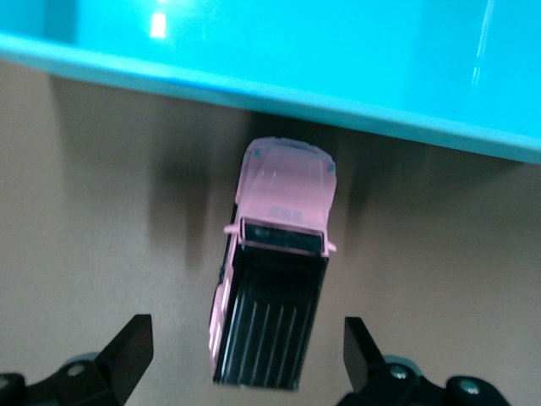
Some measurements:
Sideways distance, fingertips to the turquoise bin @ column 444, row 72? 11.9 cm right
Identify whether the pink jeep toy is left or right of the gripper in the image. Right
What forward distance along the tool axis separates the fingertips from the turquoise bin? Approximately 5.4 cm
Tool frame: the turquoise bin's up/down offset from the tool axis? 13.7 cm up
Using the camera on my hand, how far up or down is the pink jeep toy from where I point? 4.4 cm up
